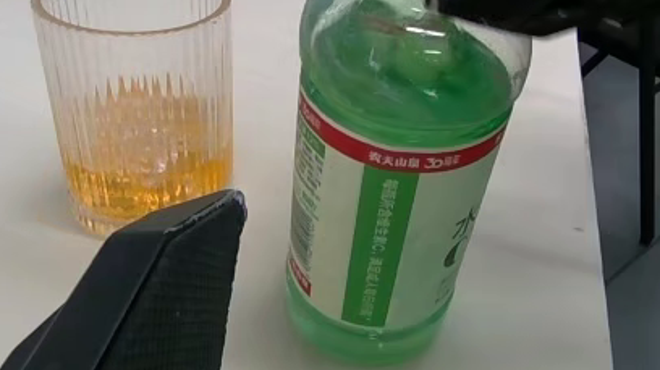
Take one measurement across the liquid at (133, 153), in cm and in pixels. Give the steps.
True size ≈ 6.3 cm
Edge pixels: (66, 179), (222, 119)
Size in the image = √((222 − 66)² + (179 − 119)²) = 167 px
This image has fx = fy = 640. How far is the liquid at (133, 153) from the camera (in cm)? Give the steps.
Depth = focal length × true size / size in the image = 640 × 6.3 / 167 = 24.1 cm
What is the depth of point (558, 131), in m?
0.368
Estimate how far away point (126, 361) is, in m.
0.062
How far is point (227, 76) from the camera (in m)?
0.254
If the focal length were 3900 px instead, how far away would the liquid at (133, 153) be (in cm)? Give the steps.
Depth = focal length × true size / size in the image = 3900 × 6.3 / 167 = 147.1 cm
